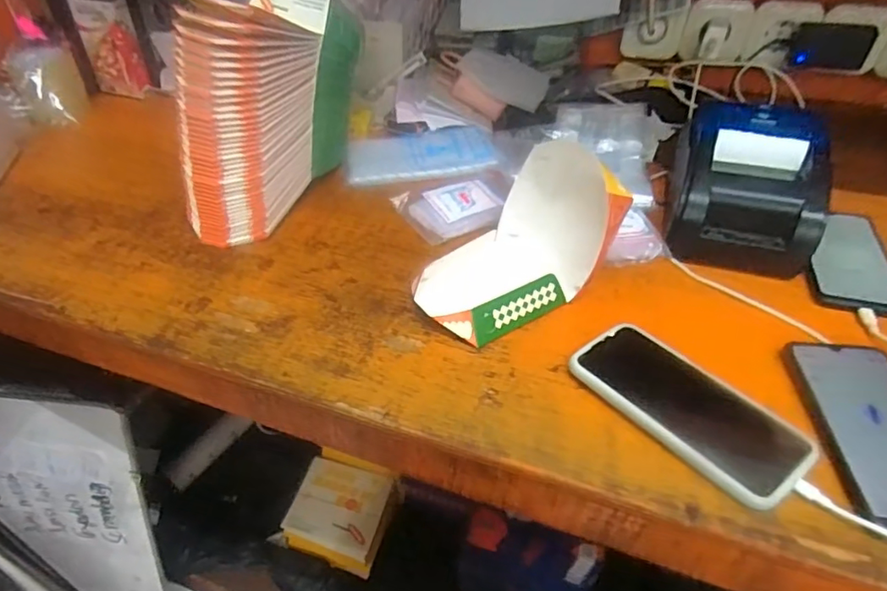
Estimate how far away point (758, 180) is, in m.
0.511
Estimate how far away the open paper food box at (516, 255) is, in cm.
50.7
